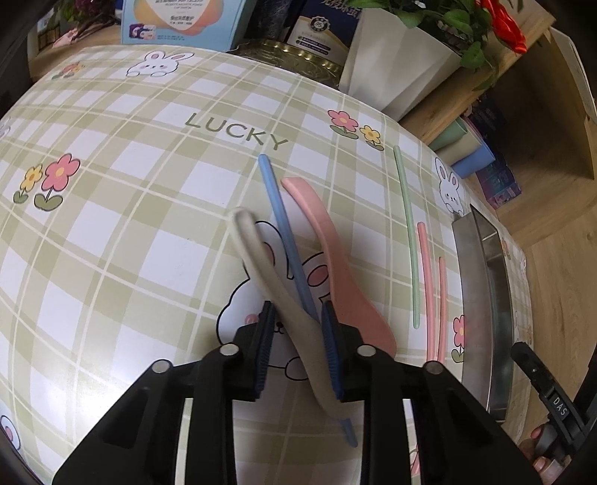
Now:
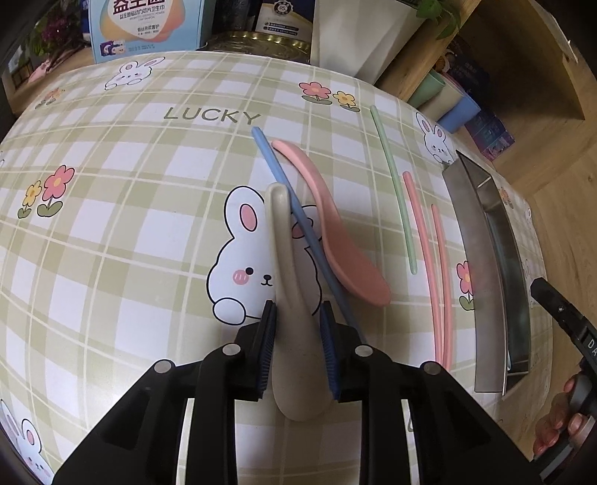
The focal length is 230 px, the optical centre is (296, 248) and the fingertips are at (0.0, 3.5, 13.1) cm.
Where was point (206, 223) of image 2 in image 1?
[220, 257]
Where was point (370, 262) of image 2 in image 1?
[379, 314]
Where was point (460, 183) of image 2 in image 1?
[469, 237]
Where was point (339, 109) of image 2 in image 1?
[364, 145]
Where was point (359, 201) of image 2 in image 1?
[374, 250]
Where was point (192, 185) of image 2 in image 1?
[209, 210]
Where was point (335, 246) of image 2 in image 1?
[342, 298]
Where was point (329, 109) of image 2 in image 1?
[355, 145]
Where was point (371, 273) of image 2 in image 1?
[378, 326]
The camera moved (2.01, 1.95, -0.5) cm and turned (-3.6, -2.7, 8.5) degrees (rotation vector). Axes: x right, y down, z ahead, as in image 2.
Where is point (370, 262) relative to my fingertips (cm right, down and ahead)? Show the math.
Same point in image 1: (379, 314)
Lens distortion: too large to triangulate
Depth ≈ 15.3 cm
Right of the camera ≈ 5.1 cm
Down from the camera ≈ 1.0 cm
Offset = (right, down, depth) − fingertips = (5.1, 1.0, 15.3) − (0.0, 3.5, 13.1) = (5.1, -2.5, 2.2) cm
Between the fingers? no
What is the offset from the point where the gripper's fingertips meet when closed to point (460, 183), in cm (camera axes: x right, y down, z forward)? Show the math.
Same point in image 1: (469, 237)
Lens distortion: too large to triangulate
Depth ≈ 21.5 cm
Right of the camera ≈ 19.6 cm
Down from the camera ≈ -7.7 cm
Offset = (right, down, depth) − fingertips = (19.6, -7.7, 21.5) − (0.0, 3.5, 13.1) = (19.6, -11.2, 8.4) cm
Between the fingers? no
